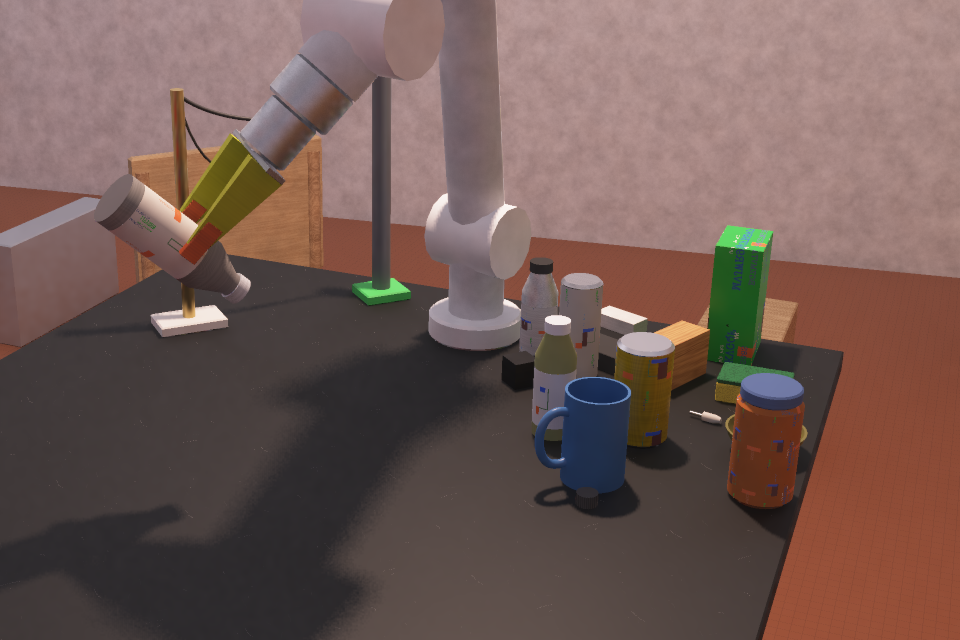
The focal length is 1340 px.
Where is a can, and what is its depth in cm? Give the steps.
Location: (647, 385)
Endpoints: (638, 448), (646, 332)
Size in pixels = √((646 - 638)² + (448 - 332)²) = 116 px
Actual size ≈ 13.3 cm
Depth = focal length × actual size / size in pixels = 1340 × 13.3 / 116 = 153.6 cm
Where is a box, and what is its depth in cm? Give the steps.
Location: (738, 294)
Endpoints: (711, 292), (765, 298)
Size in pixels = √((765 - 711)² + (298 - 292)²) = 54 px
Actual size ≈ 7.1 cm
Depth = focal length × actual size / size in pixels = 1340 × 7.1 / 54 = 176.2 cm
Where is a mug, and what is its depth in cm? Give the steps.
Location: (590, 434)
Endpoints: (577, 488), (586, 377)
Size in pixels = √((586 - 577)² + (488 - 377)²) = 111 px
Actual size ≈ 12.2 cm
Depth = focal length × actual size / size in pixels = 1340 × 12.2 / 111 = 147.3 cm
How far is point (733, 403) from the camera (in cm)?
167.2
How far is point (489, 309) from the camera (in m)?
1.812
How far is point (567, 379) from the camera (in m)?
1.539
